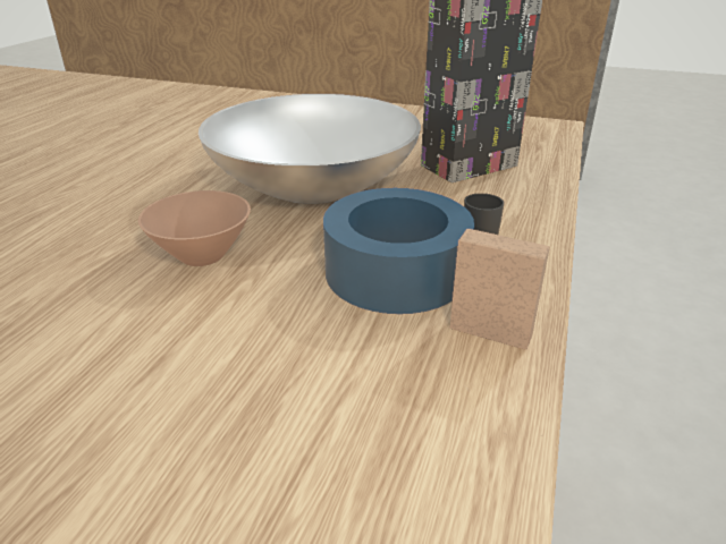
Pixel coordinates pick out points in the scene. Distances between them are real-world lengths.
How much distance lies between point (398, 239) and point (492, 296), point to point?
137 mm
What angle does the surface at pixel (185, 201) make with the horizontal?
63 degrees
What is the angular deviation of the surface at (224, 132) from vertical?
31 degrees
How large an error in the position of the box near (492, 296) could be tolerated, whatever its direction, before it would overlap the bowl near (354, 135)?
148 mm
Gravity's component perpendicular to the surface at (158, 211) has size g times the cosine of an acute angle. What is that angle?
63 degrees
